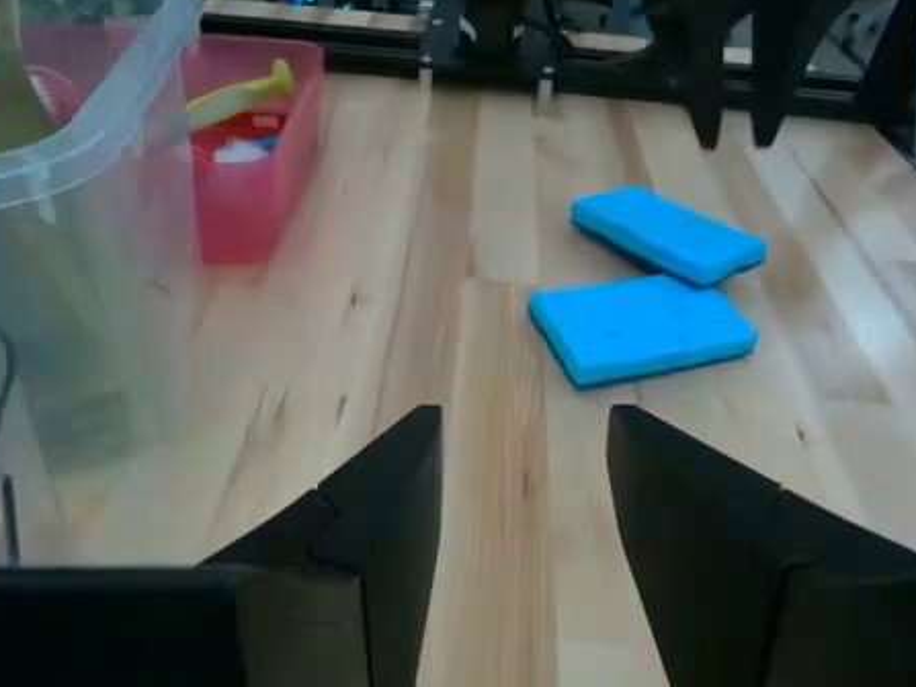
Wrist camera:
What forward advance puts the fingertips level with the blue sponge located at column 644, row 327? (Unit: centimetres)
22.2 cm

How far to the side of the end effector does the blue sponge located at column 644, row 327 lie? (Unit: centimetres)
7.8 cm right

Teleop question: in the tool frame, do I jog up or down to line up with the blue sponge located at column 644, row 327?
down

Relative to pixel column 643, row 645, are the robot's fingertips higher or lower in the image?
higher

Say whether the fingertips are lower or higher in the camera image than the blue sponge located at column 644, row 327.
lower

